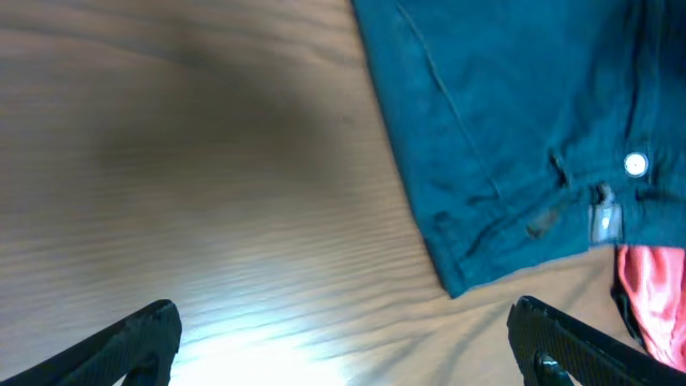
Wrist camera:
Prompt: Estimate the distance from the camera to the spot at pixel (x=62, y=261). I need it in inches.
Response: I'd say 6.1 in.

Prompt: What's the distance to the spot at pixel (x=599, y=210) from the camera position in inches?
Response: The camera is 11.9 in from the spot at pixel (x=599, y=210).

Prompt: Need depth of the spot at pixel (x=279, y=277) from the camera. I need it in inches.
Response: About 7.6 in from the camera.

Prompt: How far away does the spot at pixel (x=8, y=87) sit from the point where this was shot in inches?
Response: Looks like 6.0 in.

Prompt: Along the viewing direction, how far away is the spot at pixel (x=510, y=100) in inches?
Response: It's roughly 10.9 in from the lens.

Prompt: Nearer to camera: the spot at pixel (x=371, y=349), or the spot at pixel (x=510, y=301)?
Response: It looks like the spot at pixel (x=371, y=349) is nearer.

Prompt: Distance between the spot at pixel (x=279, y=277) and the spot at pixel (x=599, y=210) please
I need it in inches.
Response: Around 11.2 in.

